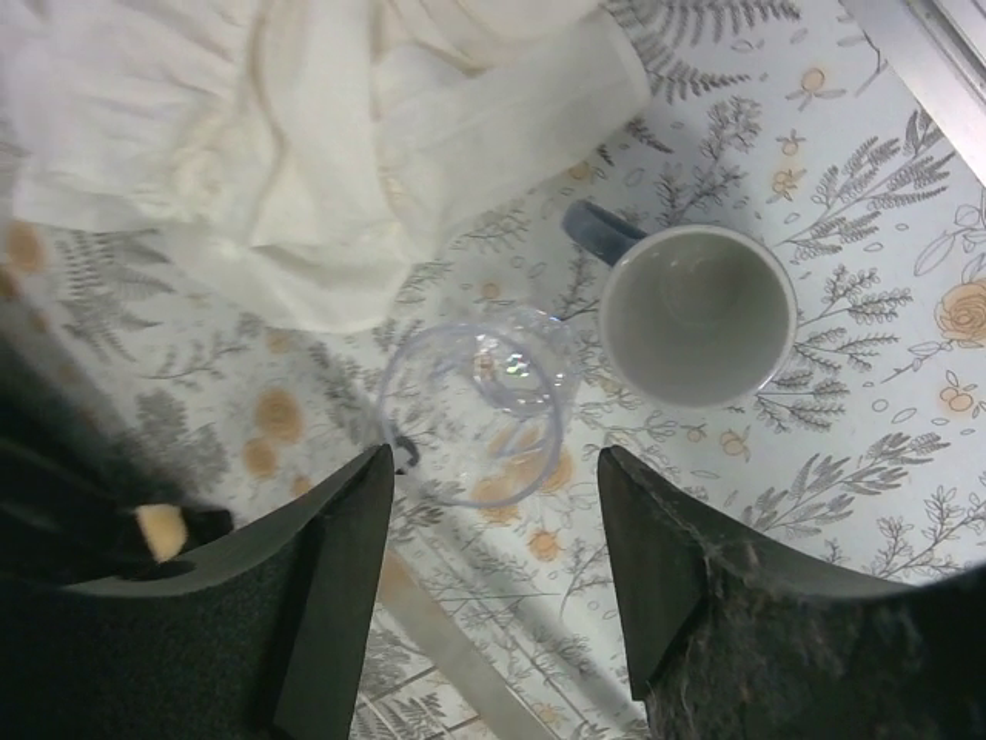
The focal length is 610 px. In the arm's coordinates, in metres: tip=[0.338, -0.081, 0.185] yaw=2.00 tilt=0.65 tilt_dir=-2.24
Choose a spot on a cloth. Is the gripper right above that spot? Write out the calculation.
Cloth: at (302, 142)
Where the gripper would land: (614, 312)
Offset right in the image ≈ -0.136 m
Offset up in the image ≈ 0.082 m
Image right, in the arm's axes = (cos(yaw), sin(yaw)) = (cos(2.00), sin(2.00)) = (-0.416, 0.909)
Image up, in the arm's axes = (-sin(yaw), cos(yaw)) = (-0.909, -0.416)
Move = offset right × image right + offset up × image up = -0.136 × (-0.416, 0.909) + 0.082 × (-0.909, -0.416) = (-0.018, -0.158) m
Target = tip + move = (0.338, -0.081) + (-0.018, -0.158) = (0.320, -0.239) m
Distance to move = √((-0.018)² + (-0.158)²) = 0.159 m
Lined up (within 0.02 m)? 0.159 ≥ 0.02, so no
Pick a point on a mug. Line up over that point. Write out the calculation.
Mug: at (697, 304)
Where the gripper would land: (614, 312)
Offset right in the image ≈ 0.040 m
Offset up in the image ≈ 0.008 m
Image right, in the arm's axes = (cos(yaw), sin(yaw)) = (cos(2.00), sin(2.00)) = (-0.416, 0.909)
Image up, in the arm's axes = (-sin(yaw), cos(yaw)) = (-0.909, -0.416)
Move = offset right × image right + offset up × image up = 0.040 × (-0.416, 0.909) + 0.008 × (-0.909, -0.416) = (-0.024, 0.033) m
Target = tip + move = (0.338, -0.081) + (-0.024, 0.033) = (0.314, -0.048) m
Distance to move = √((-0.024)² + 0.033²) = 0.041 m
Lined up before the move (within 0.02 m)? 0.041 ≥ 0.02, so no
